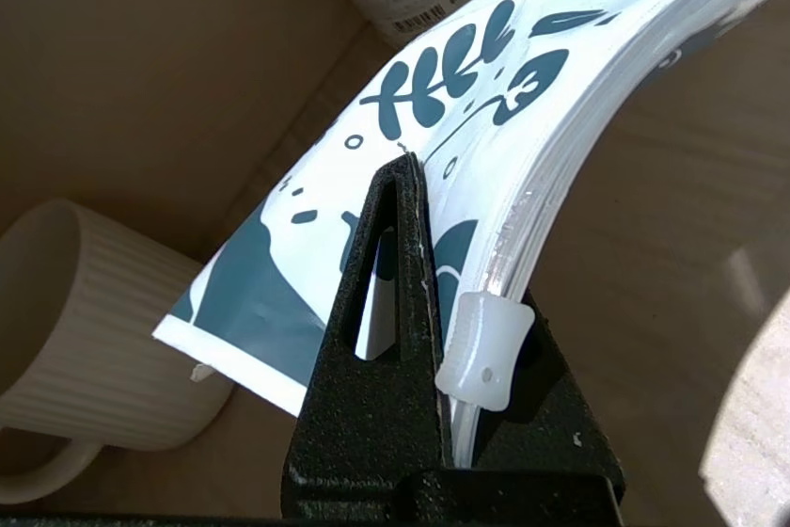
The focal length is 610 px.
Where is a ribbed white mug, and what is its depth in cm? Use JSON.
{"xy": [59, 368], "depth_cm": 22.1}
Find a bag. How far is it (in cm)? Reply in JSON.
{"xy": [498, 95], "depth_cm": 10.7}
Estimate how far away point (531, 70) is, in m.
0.104
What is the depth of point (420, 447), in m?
0.070
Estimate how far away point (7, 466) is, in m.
0.273
